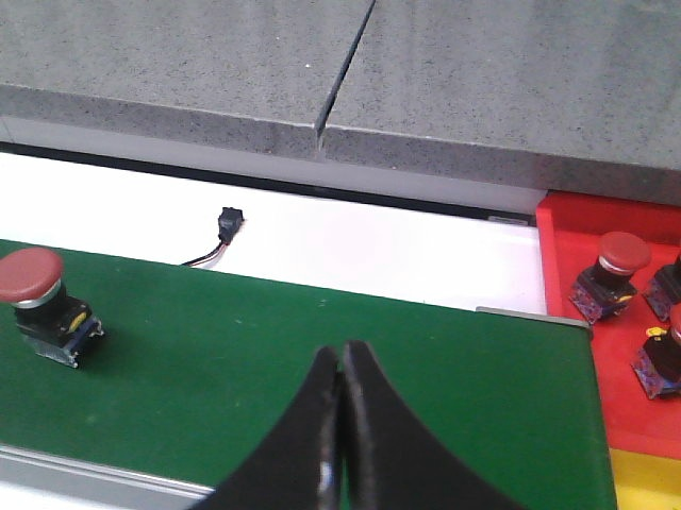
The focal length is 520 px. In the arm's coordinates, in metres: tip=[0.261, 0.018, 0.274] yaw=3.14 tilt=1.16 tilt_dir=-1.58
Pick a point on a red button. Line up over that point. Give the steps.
Red button: pixel (37, 302)
Where the gripper would land: below the picture
Gap right in the picture ≈ -0.170 m
Gap up in the picture ≈ 0.129 m
Picture right, in the arm's axes = (cos(yaw), sin(yaw)) = (cos(3.14), sin(3.14)) = (-1.000, 0.002)
Picture up, in the arm's axes = (-sin(yaw), cos(yaw)) = (-0.002, -1.000)
Move = gap right * picture right + gap up * picture up = -0.170 * (-1.000, 0.002) + 0.129 * (-0.002, -1.000) = (0.170, -0.129) m
New position = tip + move = (0.261, 0.018) + (0.170, -0.129) = (0.431, -0.111) m
Length of the move = sqrt(0.170^2 + (-0.129)^2) = 0.213 m
Already lined up (within 0.02 m)? 0.213 >= 0.02, so no
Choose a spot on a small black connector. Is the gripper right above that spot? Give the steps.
Small black connector: pixel (228, 223)
Where the gripper would land: below the picture
Gap right in the picture ≈ -0.108 m
Gap up in the picture ≈ 0.318 m
Picture right, in the arm's axes = (cos(yaw), sin(yaw)) = (cos(3.14), sin(3.14)) = (-1.000, 0.002)
Picture up, in the arm's axes = (-sin(yaw), cos(yaw)) = (-0.002, -1.000)
Move = gap right * picture right + gap up * picture up = -0.108 * (-1.000, 0.002) + 0.318 * (-0.002, -1.000) = (0.107, -0.318) m
New position = tip + move = (0.261, 0.018) + (0.107, -0.318) = (0.368, -0.300) m
Length of the move = sqrt(0.107^2 + (-0.318)^2) = 0.336 m
Lined up (within 0.02 m)? 0.336 >= 0.02, so no
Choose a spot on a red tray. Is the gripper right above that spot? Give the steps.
Red tray: pixel (553, 255)
Where the gripper would land: below the picture
Gap right in the picture ≈ 0.186 m
Gap up in the picture ≈ 0.260 m
Picture right, in the arm's axes = (cos(yaw), sin(yaw)) = (cos(3.14), sin(3.14)) = (-1.000, 0.002)
Picture up, in the arm's axes = (-sin(yaw), cos(yaw)) = (-0.002, -1.000)
Move = gap right * picture right + gap up * picture up = 0.186 * (-1.000, 0.002) + 0.260 * (-0.002, -1.000) = (-0.187, -0.260) m
New position = tip + move = (0.261, 0.018) + (-0.187, -0.260) = (0.074, -0.242) m
Length of the move = sqrt((-0.187)^2 + (-0.260)^2) = 0.320 m
Lined up (within 0.02 m)? 0.320 >= 0.02, so no
